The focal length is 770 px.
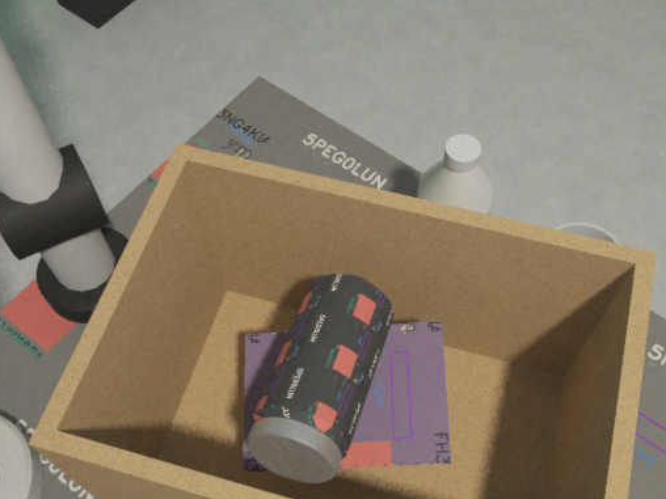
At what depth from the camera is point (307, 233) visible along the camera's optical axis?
661mm

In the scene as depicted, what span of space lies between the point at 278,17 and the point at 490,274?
1.766m

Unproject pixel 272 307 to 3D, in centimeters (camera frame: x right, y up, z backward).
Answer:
(-6.3, -6.0, -79.3)

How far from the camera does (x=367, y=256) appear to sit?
26.10 inches

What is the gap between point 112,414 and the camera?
588 millimetres

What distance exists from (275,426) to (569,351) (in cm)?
31.5

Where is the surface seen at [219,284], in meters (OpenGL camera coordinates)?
(-0.114, -0.036, -0.777)

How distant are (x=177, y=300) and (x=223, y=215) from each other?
0.277ft

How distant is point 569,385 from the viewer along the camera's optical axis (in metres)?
0.703

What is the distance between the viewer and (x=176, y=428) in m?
0.727

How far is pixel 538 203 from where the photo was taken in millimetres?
1880

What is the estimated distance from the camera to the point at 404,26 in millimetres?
2206

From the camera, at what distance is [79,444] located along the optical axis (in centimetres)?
49.9
